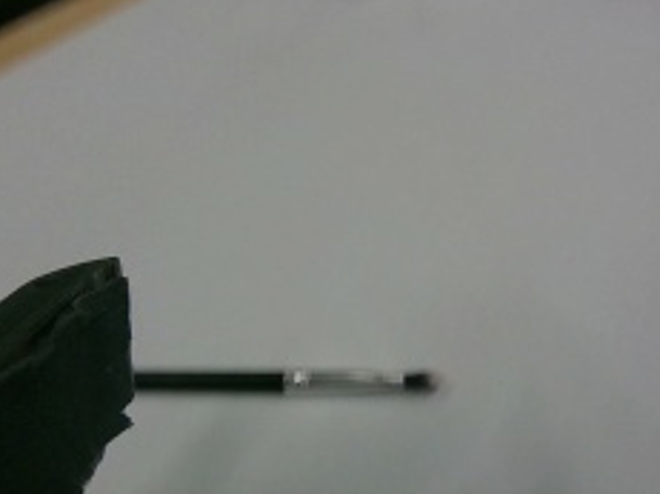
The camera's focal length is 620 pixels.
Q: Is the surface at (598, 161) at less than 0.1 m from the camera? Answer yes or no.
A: No.
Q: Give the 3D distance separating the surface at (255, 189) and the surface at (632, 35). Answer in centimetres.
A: The 3D distance between the surface at (255, 189) and the surface at (632, 35) comes to 24.2 cm.
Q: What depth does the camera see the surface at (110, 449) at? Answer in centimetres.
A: The surface at (110, 449) sits 20.6 cm from the camera.
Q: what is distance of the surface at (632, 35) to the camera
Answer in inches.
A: The surface at (632, 35) appears at a camera distance of 14.1 in.
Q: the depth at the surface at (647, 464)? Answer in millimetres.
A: From where the picture was taken, the surface at (647, 464) is about 182 mm away.
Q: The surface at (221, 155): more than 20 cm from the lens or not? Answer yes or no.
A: Yes.
